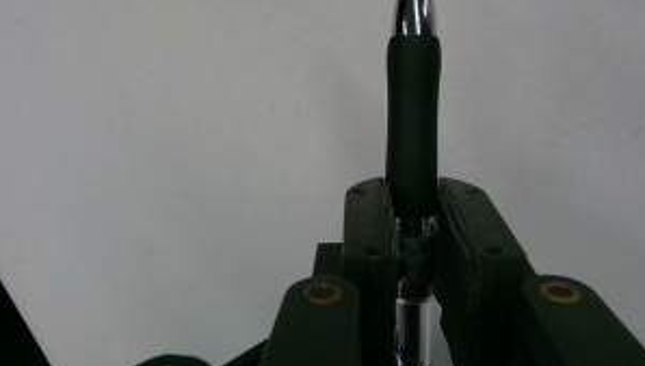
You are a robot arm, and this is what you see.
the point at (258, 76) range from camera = 16.5 cm
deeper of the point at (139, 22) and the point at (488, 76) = The point at (139, 22)
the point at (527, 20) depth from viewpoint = 15.0 cm
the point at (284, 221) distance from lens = 15.1 cm
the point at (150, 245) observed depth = 15.8 cm
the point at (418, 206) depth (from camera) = 8.6 cm
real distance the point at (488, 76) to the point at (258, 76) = 7.7 cm
